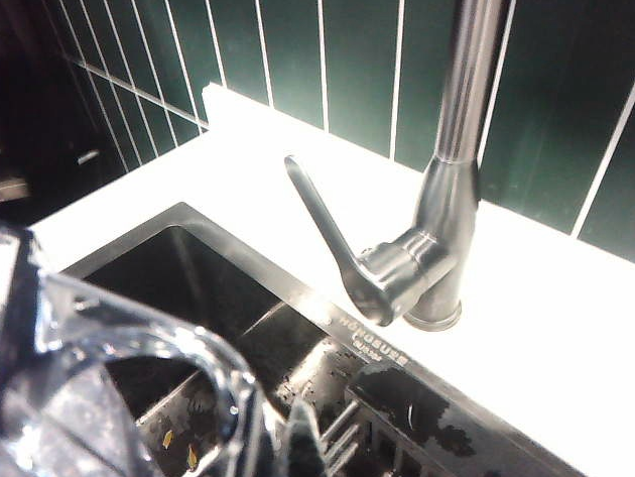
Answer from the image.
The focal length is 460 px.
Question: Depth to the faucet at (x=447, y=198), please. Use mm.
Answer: 266 mm

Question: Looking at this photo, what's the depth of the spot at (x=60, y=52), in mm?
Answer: 828 mm

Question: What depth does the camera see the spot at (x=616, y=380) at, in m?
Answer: 0.305 m

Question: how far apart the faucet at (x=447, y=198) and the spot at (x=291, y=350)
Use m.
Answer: 0.214 m

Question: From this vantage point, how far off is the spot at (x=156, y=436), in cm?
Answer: 50.4 cm

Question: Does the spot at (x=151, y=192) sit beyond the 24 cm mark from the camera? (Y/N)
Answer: Y

